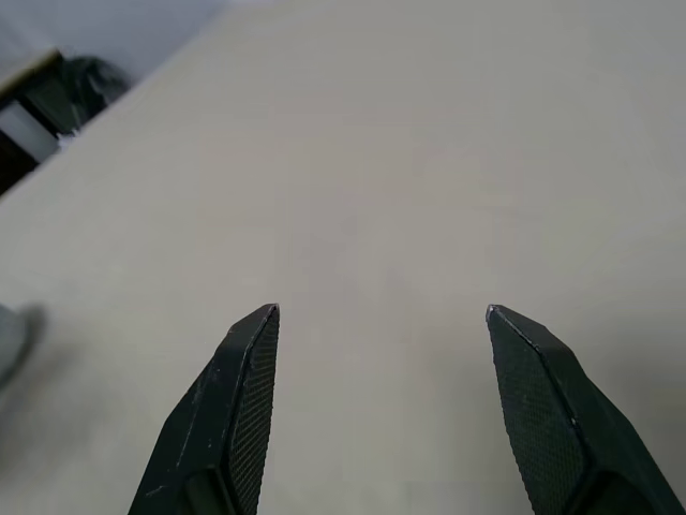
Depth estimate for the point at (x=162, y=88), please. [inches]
33.9
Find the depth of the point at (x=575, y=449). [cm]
6.5
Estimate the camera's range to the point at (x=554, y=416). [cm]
7.1
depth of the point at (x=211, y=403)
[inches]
2.8
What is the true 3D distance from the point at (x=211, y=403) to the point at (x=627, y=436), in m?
0.066
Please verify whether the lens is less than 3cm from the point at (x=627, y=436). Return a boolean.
False
